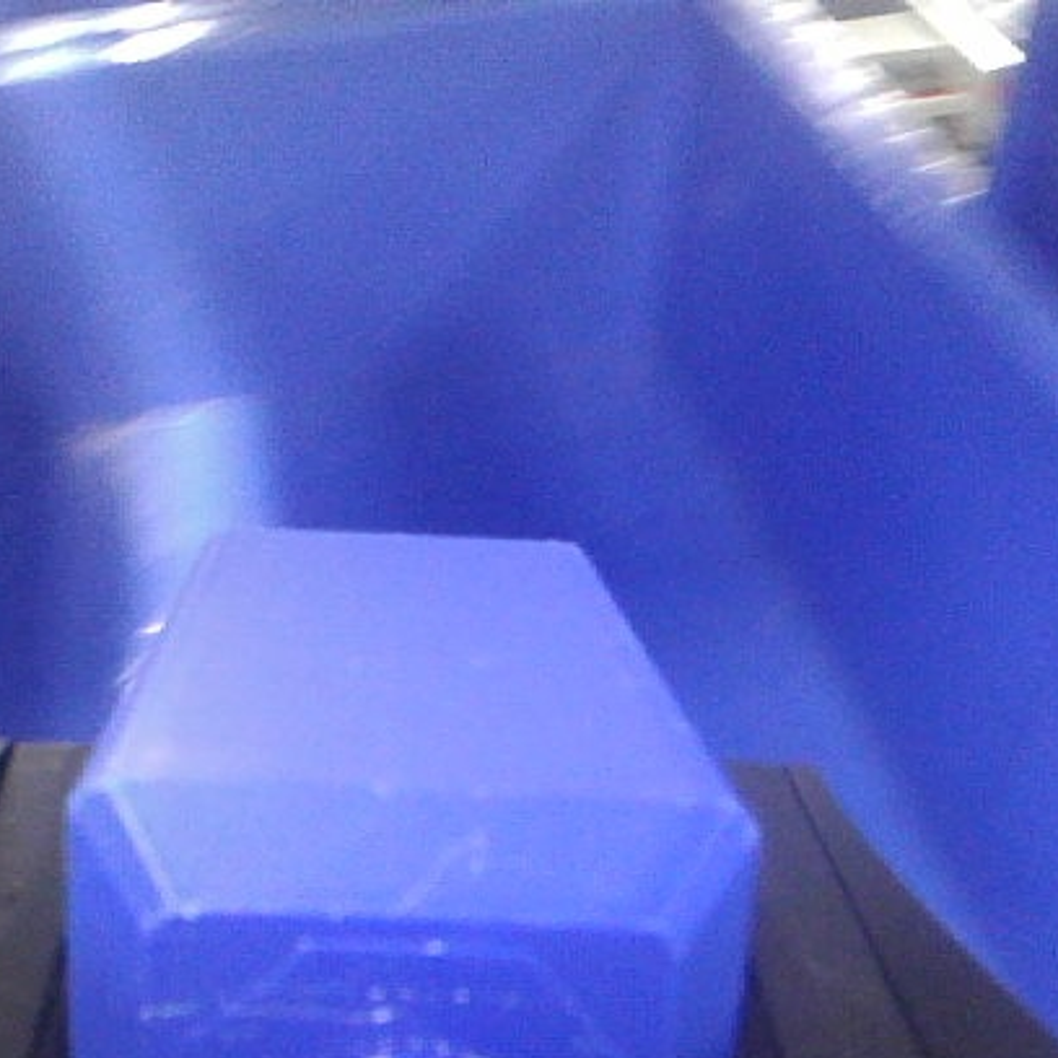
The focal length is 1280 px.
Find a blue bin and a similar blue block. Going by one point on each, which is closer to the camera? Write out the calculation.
Blue bin: pixel (486, 270), depth ≈ 57.3 cm
Similar blue block: pixel (413, 849), depth ≈ 7.7 cm
Depths: 7.7 < 57.3
Answer: similar blue block
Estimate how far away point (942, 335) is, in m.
0.36
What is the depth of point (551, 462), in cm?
55.3
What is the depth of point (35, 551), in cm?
53.5
